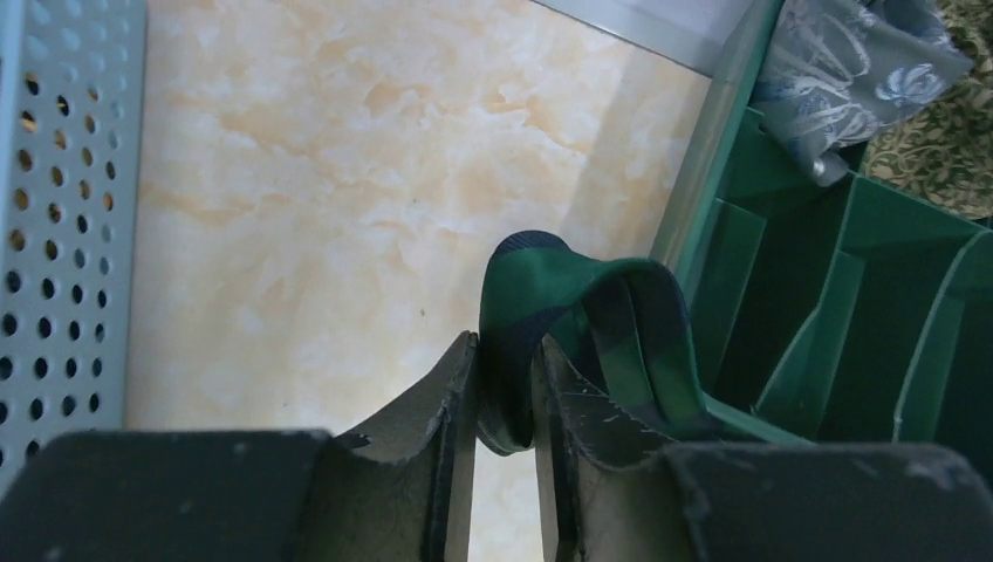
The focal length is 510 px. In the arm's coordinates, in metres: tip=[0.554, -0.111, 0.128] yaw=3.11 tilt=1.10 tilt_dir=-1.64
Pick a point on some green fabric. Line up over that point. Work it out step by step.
Green fabric: pixel (604, 305)
Going straight down, the gripper lands at: (504, 346)
Offset right in the picture: about 0.031 m
Offset up in the picture: about 0.013 m
Picture right, in the arm's axes = (cos(yaw), sin(yaw)) = (cos(3.11), sin(3.11)) = (-1.000, 0.032)
Picture up, in the arm's axes = (-sin(yaw), cos(yaw)) = (-0.032, -1.000)
Move = offset right * picture right + offset up * picture up = 0.031 * (-1.000, 0.032) + 0.013 * (-0.032, -1.000) = (-0.031, -0.012) m
Target = tip + move = (0.554, -0.111) + (-0.031, -0.012) = (0.523, -0.123) m
Distance to move = sqrt((-0.031)^2 + (-0.012)^2) = 0.033 m
Already lined up (within 0.02 m)? 0.033 >= 0.02, so no
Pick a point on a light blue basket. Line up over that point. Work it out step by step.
Light blue basket: pixel (70, 40)
Going straight down, the gripper lands at: (504, 346)
Offset right in the picture: about -0.175 m
Offset up in the picture: about 0.125 m
Picture right, in the arm's axes = (cos(yaw), sin(yaw)) = (cos(3.11), sin(3.11)) = (-1.000, 0.032)
Picture up, in the arm's axes = (-sin(yaw), cos(yaw)) = (-0.032, -1.000)
Move = offset right * picture right + offset up * picture up = -0.175 * (-1.000, 0.032) + 0.125 * (-0.032, -1.000) = (0.171, -0.131) m
Target = tip + move = (0.554, -0.111) + (0.171, -0.131) = (0.725, -0.242) m
Distance to move = sqrt(0.171^2 + (-0.131)^2) = 0.215 m
Already lined up (within 0.02 m)? 0.215 >= 0.02, so no
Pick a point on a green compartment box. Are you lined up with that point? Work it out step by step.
Green compartment box: pixel (874, 369)
Going straight down, the gripper lands at: (504, 346)
Offset right in the picture: about 0.183 m
Offset up in the picture: about -0.001 m
Picture right, in the arm's axes = (cos(yaw), sin(yaw)) = (cos(3.11), sin(3.11)) = (-1.000, 0.032)
Picture up, in the arm's axes = (-sin(yaw), cos(yaw)) = (-0.032, -1.000)
Move = offset right * picture right + offset up * picture up = 0.183 * (-1.000, 0.032) + (-0.001) * (-0.032, -1.000) = (-0.183, 0.007) m
Target = tip + move = (0.554, -0.111) + (-0.183, 0.007) = (0.371, -0.104) m
Distance to move = sqrt((-0.183)^2 + 0.007^2) = 0.183 m
Lined up (within 0.02 m)? 0.183 >= 0.02, so no
